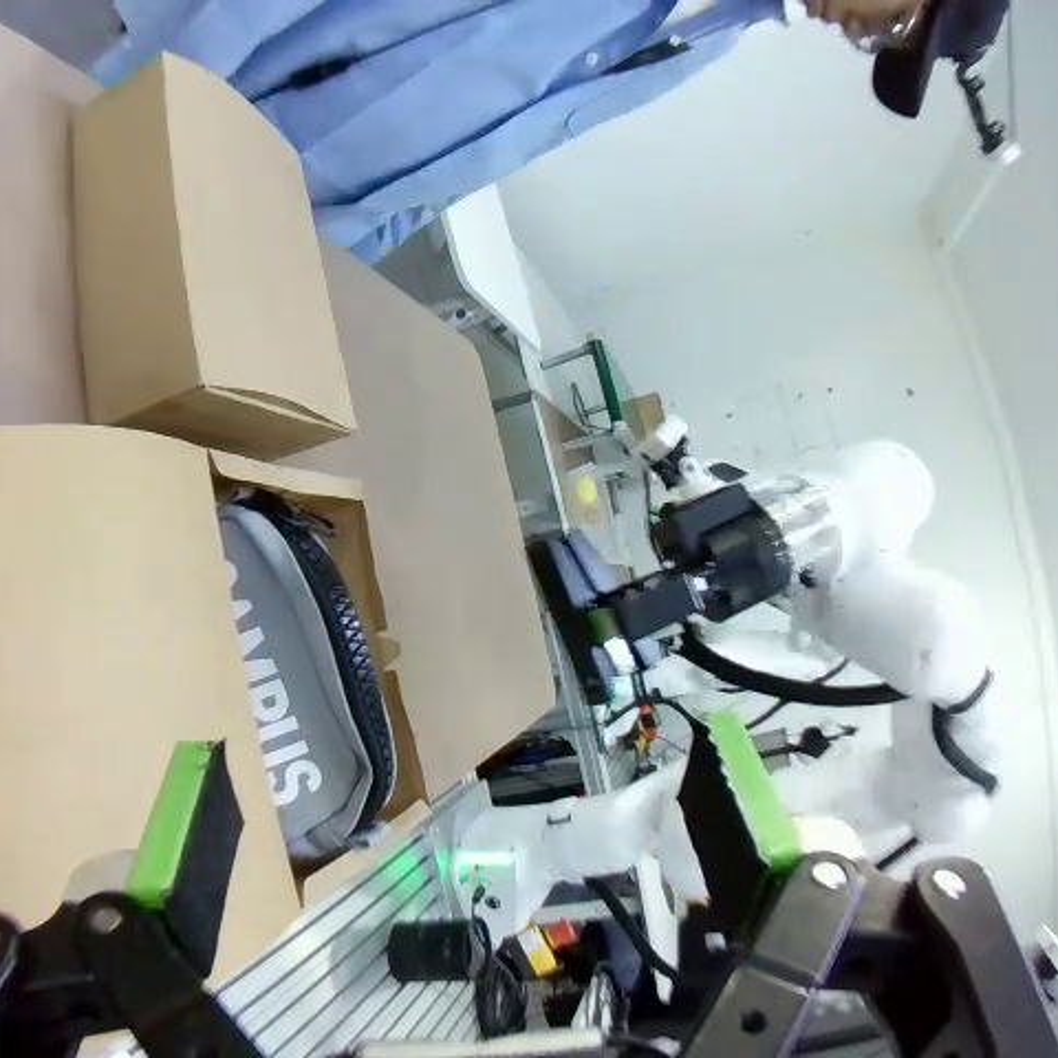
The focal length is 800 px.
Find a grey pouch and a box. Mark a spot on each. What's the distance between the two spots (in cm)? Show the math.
Grey pouch: pixel (320, 710), depth ≈ 44.8 cm
Box: pixel (208, 340), depth ≈ 41.3 cm
Offset across the image ≈ 21.3 cm
Depth offset = 44.8 − 41.3 = 3.5 cm
Total distance = √(offset across the image² + depth offset²) = √(21.3² + 3.5²) = 21.6 cm
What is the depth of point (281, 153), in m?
0.540
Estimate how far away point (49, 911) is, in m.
0.241
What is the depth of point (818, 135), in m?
2.313
